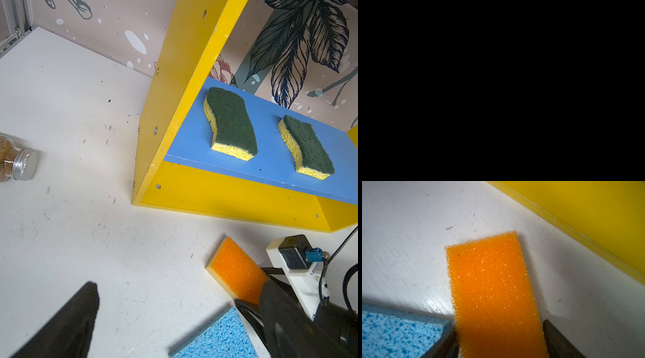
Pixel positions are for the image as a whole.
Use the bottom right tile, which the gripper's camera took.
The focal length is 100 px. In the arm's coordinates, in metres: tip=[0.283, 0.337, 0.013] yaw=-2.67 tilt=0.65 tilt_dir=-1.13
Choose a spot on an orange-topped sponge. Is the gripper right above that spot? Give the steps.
Orange-topped sponge: at (492, 288)
Spot straight below the gripper: (502, 324)
Gap right in the image ≈ -0.009 m
Gap up in the image ≈ 0.031 m
Image right, in the arm's axes = (cos(yaw), sin(yaw)) = (cos(-2.67), sin(-2.67)) = (-0.891, -0.454)
Image up, in the arm's axes = (-sin(yaw), cos(yaw)) = (0.454, -0.891)
Move = gap right × image right + gap up × image up = -0.009 × (-0.891, -0.454) + 0.031 × (0.454, -0.891) = (0.022, -0.024) m
Goal = tip + move = (0.283, 0.337) + (0.022, -0.024) = (0.305, 0.313) m
Distance to move = √(0.022² + (-0.024)²) = 0.033 m
Lined up (within 0.02 m)? 0.033 ≥ 0.02, so no
